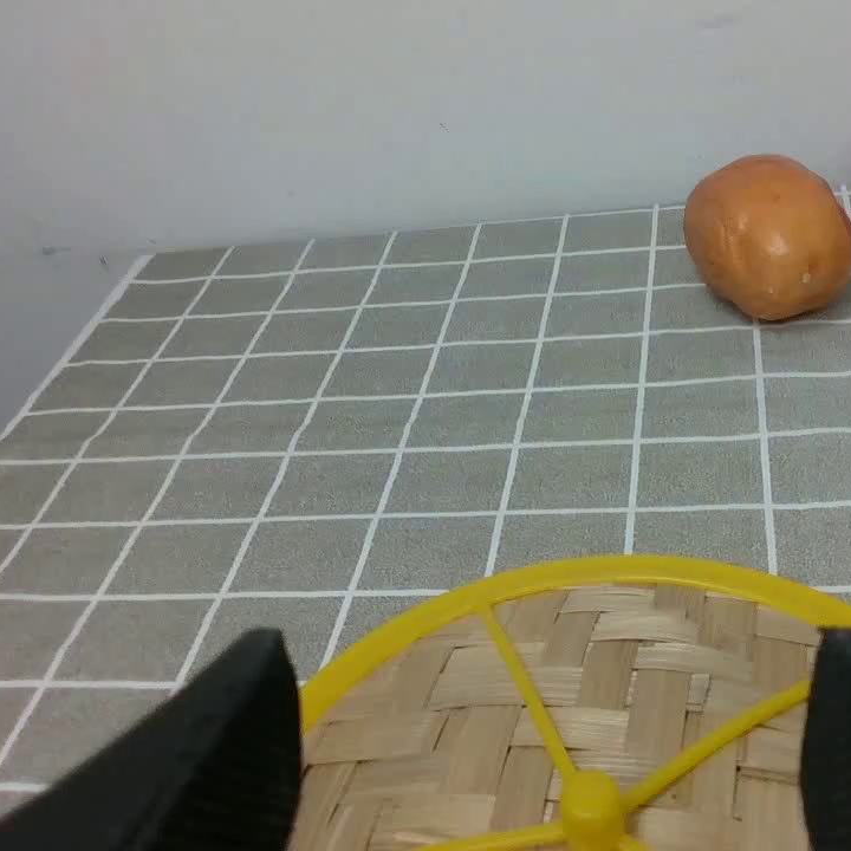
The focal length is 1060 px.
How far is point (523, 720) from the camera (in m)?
0.268
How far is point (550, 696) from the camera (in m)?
0.272
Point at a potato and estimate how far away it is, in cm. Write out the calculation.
Location: (770, 236)
Endpoints: (698, 275), (841, 203)
Apparent size = sqrt((841 - 698)^2 + (275 - 203)^2) = 160 px
True size: about 6.7 cm
Distance = focal length * true size / apparent size = 1060 * 6.7 / 160 = 44.4 cm
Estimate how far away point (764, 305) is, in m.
0.457
